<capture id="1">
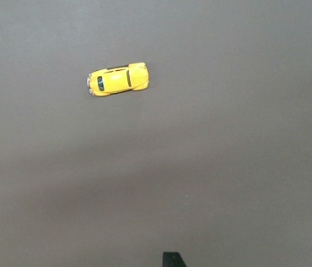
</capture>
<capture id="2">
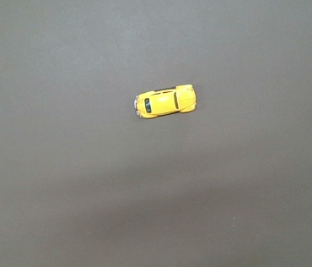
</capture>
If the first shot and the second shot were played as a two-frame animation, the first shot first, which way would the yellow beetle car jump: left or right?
right
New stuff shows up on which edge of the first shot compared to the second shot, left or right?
right
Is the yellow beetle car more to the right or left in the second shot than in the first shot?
right
